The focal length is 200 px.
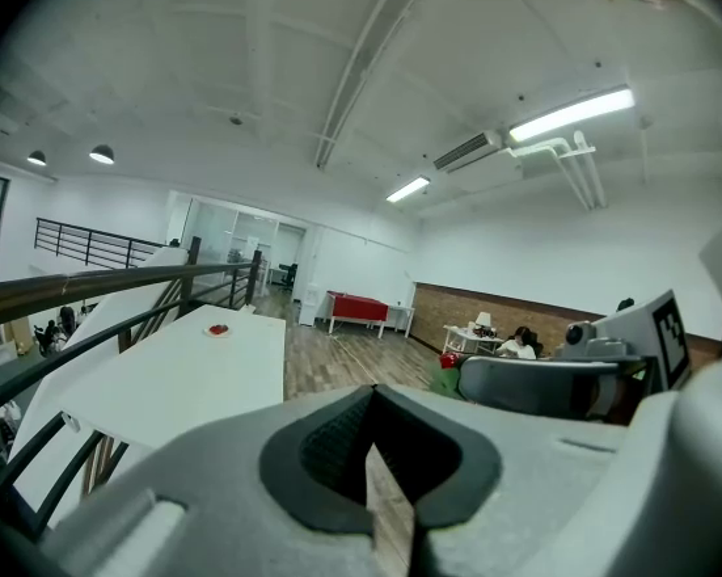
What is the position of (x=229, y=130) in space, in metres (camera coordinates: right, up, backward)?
(-2.867, 3.385, -3.151)

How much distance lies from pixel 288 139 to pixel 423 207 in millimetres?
3464

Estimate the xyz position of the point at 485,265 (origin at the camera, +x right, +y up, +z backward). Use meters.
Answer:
(2.195, 0.411, -3.098)

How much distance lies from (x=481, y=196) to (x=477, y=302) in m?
2.02

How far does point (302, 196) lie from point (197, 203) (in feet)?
11.31

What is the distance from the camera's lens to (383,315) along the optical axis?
13.540 feet

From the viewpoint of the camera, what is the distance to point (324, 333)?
12.349 feet

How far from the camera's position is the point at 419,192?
402.1cm

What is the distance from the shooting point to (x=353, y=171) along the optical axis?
4067 millimetres

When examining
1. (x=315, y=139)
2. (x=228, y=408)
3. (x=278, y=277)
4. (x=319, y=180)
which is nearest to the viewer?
(x=228, y=408)

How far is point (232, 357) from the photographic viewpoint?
0.72 m

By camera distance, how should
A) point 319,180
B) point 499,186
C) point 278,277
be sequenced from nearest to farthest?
point 499,186, point 319,180, point 278,277

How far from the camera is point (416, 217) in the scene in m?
5.04

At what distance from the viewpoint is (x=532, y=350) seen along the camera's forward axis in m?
1.91

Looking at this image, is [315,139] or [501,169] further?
[315,139]

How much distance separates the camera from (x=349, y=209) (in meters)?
4.44

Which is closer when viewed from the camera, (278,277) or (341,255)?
(341,255)

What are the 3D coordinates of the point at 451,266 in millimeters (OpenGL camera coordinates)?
(1894, 459, -3879)

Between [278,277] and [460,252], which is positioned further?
[278,277]

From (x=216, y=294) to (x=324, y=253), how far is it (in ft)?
8.64

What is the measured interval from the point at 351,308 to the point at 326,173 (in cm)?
310.4

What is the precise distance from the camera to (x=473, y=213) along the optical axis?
3451 mm

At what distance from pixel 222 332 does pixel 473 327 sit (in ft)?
9.32
